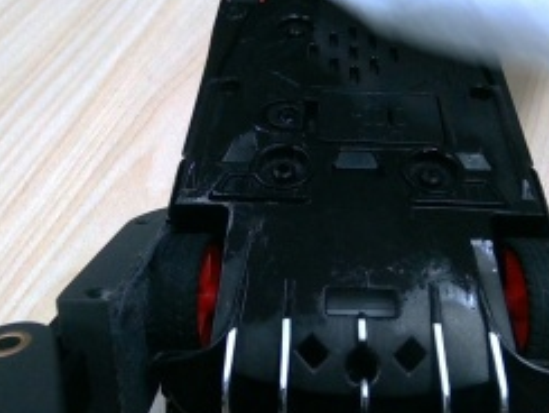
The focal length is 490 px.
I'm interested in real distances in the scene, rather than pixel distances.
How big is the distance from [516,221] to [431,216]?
0.54 inches

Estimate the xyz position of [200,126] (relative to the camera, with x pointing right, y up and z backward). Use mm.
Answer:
(-13, 14, -88)

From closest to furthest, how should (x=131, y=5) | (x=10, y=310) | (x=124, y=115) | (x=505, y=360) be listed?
1. (x=505, y=360)
2. (x=10, y=310)
3. (x=124, y=115)
4. (x=131, y=5)

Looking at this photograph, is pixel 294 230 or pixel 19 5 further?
pixel 19 5

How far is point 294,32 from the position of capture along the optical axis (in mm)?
101

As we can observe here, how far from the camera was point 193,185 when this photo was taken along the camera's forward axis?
8.1 cm

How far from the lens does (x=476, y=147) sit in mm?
81

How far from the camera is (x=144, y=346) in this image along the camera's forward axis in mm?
73

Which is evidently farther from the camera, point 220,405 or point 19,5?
point 19,5

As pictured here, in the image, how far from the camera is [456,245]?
7.0cm

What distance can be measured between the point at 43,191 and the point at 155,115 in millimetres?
40

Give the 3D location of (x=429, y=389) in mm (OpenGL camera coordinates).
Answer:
(20, -23, -60)

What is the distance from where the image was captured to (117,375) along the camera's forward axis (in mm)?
66

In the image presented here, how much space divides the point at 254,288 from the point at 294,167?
0.073 feet

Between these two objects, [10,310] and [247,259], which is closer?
[247,259]

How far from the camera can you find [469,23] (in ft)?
0.302

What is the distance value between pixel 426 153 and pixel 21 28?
17.5 cm

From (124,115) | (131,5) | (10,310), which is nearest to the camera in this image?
(10,310)

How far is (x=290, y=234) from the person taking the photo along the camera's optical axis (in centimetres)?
7.4

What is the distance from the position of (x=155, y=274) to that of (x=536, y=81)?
122 mm

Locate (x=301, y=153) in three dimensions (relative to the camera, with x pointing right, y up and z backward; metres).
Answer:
(0.005, 0.009, -0.082)

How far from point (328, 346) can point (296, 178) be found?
1.10 inches

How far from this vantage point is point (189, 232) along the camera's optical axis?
0.265 feet
